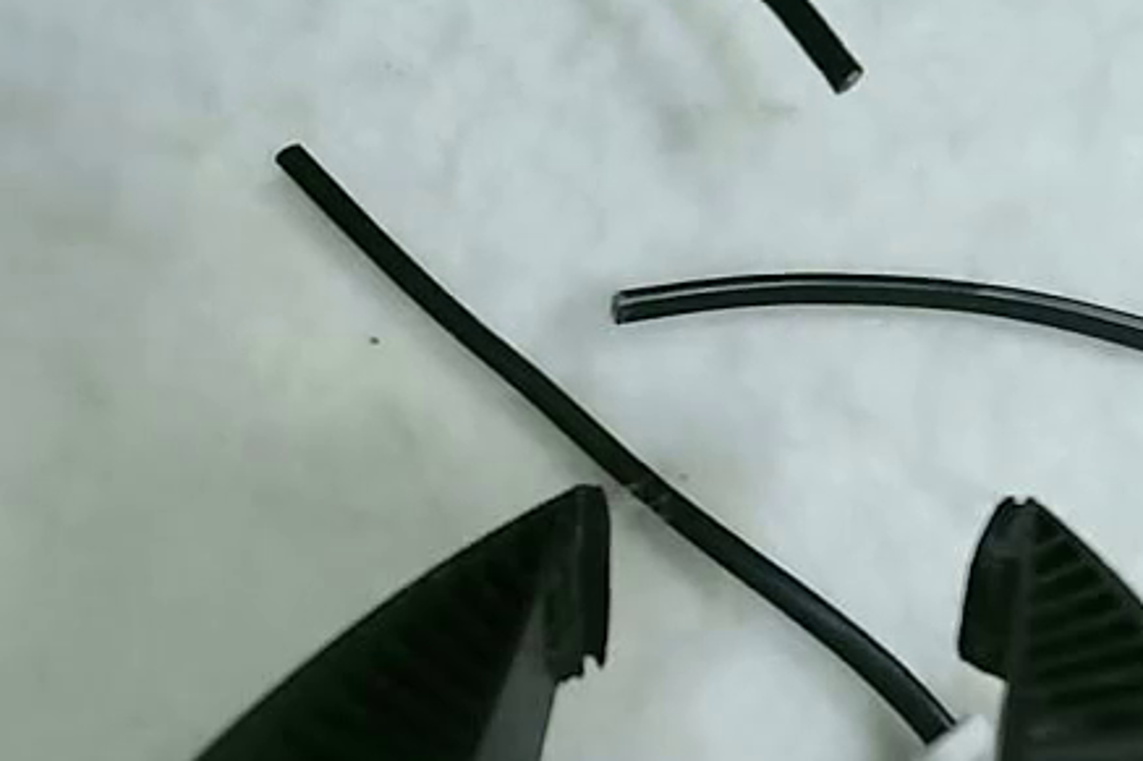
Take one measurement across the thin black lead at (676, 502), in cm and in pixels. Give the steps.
Actual size ≈ 13.6 cm
Edge pixels: (276, 158), (942, 730)
Apparent size = √((942 - 276)² + (730 - 158)²) = 878 px
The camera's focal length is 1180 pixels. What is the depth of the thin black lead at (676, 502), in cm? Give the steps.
Depth = focal length × actual size / apparent size = 1180 × 13.6 / 878 = 18.3 cm
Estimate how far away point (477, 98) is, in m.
0.205
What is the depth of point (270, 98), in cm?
20.4
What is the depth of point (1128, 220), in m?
0.202
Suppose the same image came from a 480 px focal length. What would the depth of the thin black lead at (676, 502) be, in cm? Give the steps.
Depth = focal length × actual size / apparent size = 480 × 13.6 / 878 = 7.4 cm
